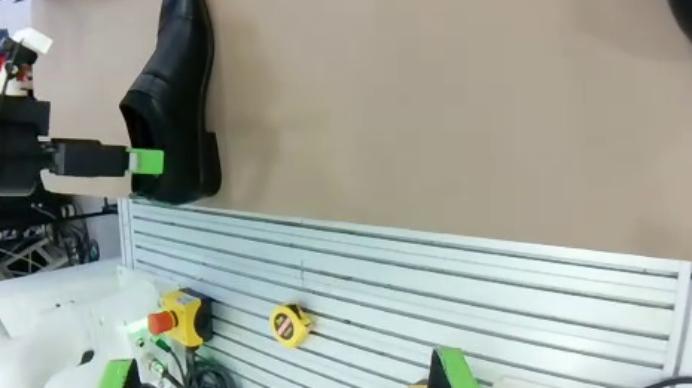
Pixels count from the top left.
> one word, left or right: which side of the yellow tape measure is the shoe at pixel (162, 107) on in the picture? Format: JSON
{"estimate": "left"}
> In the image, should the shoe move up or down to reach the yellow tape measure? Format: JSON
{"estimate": "down"}
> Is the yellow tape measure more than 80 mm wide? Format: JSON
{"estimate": false}
